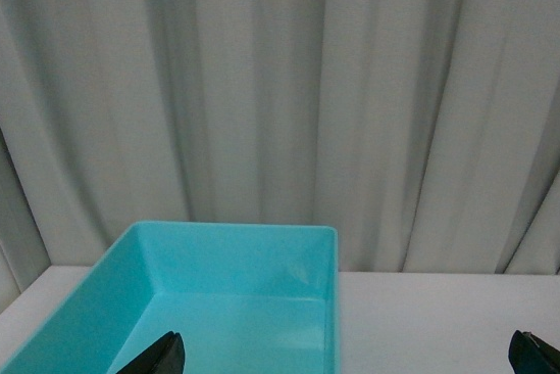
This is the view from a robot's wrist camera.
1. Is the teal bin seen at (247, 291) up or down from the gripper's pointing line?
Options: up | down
down
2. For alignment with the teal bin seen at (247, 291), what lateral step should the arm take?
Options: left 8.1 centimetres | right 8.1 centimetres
left 8.1 centimetres
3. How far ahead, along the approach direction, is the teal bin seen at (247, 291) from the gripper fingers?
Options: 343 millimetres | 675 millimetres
343 millimetres
